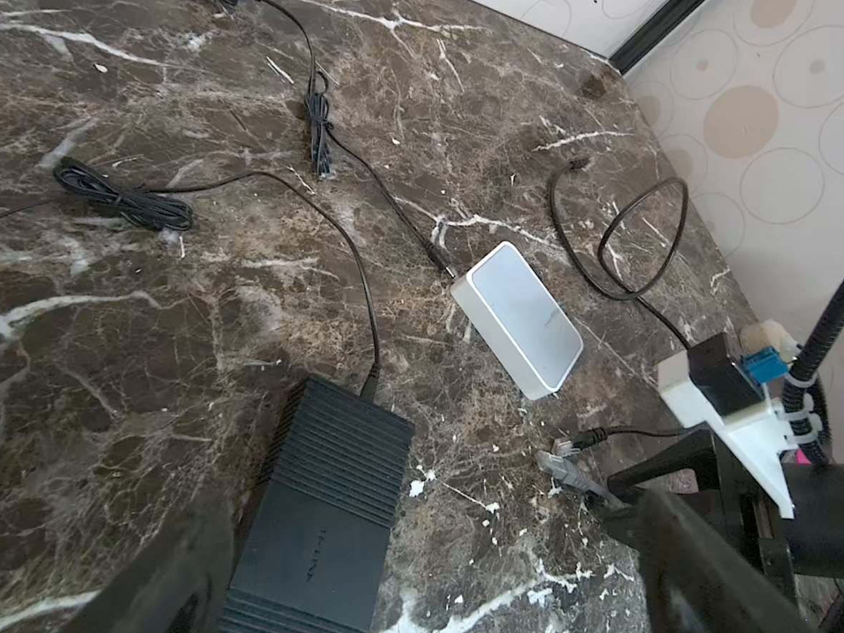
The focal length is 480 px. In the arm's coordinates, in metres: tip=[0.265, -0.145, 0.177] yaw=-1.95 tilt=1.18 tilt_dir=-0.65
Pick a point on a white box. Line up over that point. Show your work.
White box: pixel (514, 312)
Spot straight below the gripper: (217, 580)
Error right in the image: about 0.169 m
Error up in the image: about 0.160 m
Image right, in the arm's axes = (cos(yaw), sin(yaw)) = (cos(-1.95), sin(-1.95)) = (-0.370, -0.929)
Image up, in the arm's axes = (-sin(yaw), cos(yaw)) = (0.929, -0.370)
Move = error right * image right + error up * image up = 0.169 * (-0.370, -0.929) + 0.160 * (0.929, -0.370) = (0.086, -0.216) m
Target = tip + move = (0.265, -0.145) + (0.086, -0.216) = (0.351, -0.361) m
Length of the move = sqrt(0.086^2 + (-0.216)^2) = 0.232 m
Lined up before moving (within 0.02 m)? 0.232 >= 0.02, so no
